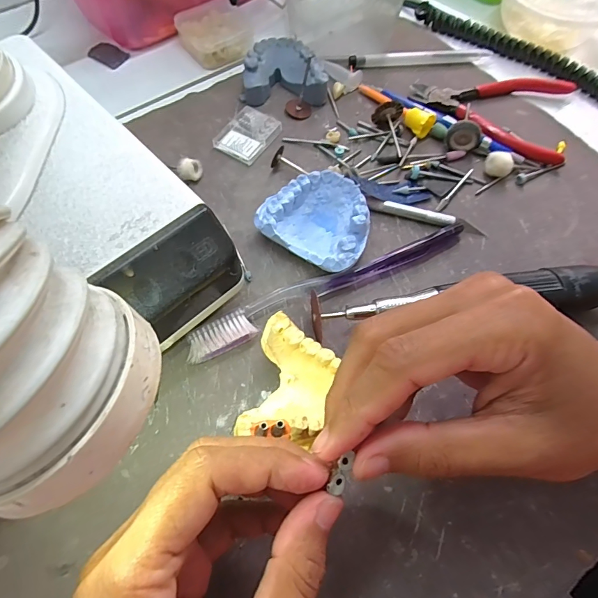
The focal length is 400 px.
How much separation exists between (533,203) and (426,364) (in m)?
0.226

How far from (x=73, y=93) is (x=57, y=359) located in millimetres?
205

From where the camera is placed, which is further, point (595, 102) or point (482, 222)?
point (595, 102)

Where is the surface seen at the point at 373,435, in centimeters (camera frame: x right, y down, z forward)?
(2.6, 4.8, 14.2)

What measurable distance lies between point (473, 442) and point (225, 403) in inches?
5.09

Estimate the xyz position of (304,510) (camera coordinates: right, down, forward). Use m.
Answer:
(0.002, 0.074, 0.140)

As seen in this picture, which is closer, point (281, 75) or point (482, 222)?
point (482, 222)

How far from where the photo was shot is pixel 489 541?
0.195 meters

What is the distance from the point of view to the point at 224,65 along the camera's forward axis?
1.127ft

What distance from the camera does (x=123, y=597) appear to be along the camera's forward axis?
0.111 m

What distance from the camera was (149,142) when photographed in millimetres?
297

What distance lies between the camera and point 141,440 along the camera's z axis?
210mm

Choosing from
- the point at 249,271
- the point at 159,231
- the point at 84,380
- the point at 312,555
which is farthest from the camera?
the point at 249,271

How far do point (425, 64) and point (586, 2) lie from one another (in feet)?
0.453

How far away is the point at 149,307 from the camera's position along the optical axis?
0.608 feet

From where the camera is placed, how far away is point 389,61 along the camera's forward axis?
0.348 metres

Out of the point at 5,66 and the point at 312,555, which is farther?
the point at 5,66

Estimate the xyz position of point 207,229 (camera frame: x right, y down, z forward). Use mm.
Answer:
(-44, -34, 195)

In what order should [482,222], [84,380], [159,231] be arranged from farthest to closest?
[482,222]
[159,231]
[84,380]

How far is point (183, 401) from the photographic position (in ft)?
0.719

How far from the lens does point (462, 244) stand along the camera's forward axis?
270 millimetres

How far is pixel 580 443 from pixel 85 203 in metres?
0.229

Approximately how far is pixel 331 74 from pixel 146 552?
1.124 ft
